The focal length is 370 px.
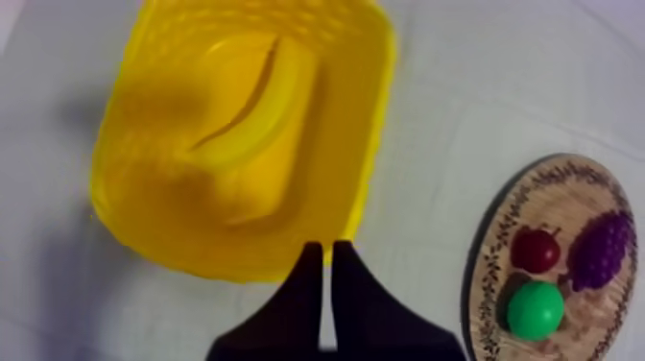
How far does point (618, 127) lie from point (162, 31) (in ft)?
1.979

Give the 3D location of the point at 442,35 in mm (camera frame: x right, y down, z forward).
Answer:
(140, -171, 389)

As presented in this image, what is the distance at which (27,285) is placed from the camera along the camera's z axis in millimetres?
306

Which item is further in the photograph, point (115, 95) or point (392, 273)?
point (392, 273)

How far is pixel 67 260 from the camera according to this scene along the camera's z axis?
1.040 ft

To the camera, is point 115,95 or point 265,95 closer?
point 115,95

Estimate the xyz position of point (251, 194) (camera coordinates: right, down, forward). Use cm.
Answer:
(-6.5, 1.0, 34.1)

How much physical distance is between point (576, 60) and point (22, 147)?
72.3 centimetres

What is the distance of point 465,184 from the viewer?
0.383m

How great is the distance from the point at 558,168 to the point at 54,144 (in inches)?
22.83

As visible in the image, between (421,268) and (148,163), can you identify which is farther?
(421,268)

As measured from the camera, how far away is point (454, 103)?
0.387 metres

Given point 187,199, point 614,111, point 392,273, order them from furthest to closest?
point 614,111 → point 392,273 → point 187,199

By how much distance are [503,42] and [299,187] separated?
31.3 centimetres

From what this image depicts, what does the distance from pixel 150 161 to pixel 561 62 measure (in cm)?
51.2

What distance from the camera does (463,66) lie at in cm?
39.1

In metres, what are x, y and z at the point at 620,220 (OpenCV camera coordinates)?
(0.382, 0.047, 0.360)

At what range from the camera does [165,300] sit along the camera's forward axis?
1.083 feet

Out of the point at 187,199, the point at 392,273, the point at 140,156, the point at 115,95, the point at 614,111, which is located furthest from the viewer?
the point at 614,111

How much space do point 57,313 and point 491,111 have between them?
21.26 inches

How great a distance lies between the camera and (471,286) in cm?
36.5

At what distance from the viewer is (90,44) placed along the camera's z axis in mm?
331

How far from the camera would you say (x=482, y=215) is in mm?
384
